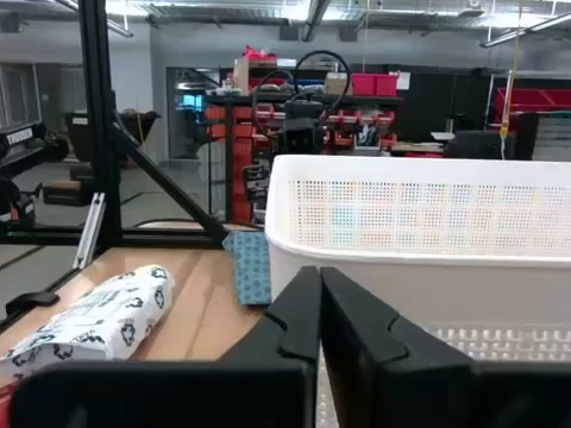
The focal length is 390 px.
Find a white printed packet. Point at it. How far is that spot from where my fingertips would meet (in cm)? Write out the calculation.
Where the fingertips would meet: at (316, 281), depth ≈ 10.9 cm
White printed packet: at (99, 331), depth ≈ 37.0 cm
Ahead = object depth − fingertip depth = 37.0 − 10.9 = 26.1 cm
Right of the fingertips ≈ -18.4 cm
Down from the fingertips ≈ 9.3 cm
Distance = √(ahead² + right² + down²) = √(26.1² + (-18.4)² + 9.3²) = 33.3 cm
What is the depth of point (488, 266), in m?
0.122
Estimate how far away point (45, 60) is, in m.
4.636
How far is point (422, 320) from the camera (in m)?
0.130
